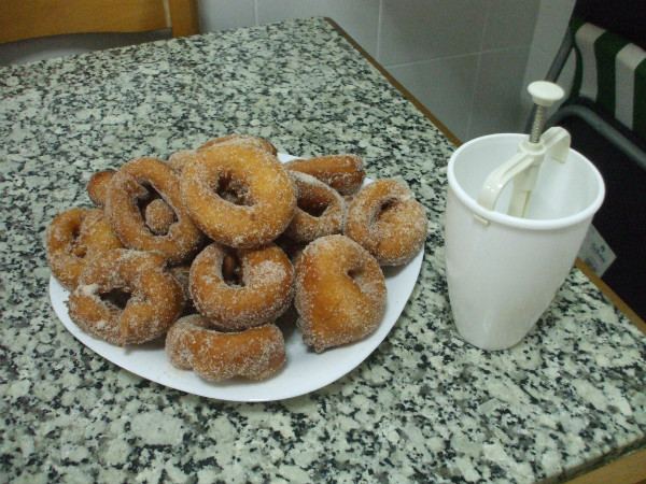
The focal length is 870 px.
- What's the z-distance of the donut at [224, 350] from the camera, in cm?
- 56.6 cm.
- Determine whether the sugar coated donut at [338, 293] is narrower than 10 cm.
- Yes.
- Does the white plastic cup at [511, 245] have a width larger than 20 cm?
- No.
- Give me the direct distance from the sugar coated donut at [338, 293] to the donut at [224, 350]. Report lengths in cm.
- 8.6 cm.
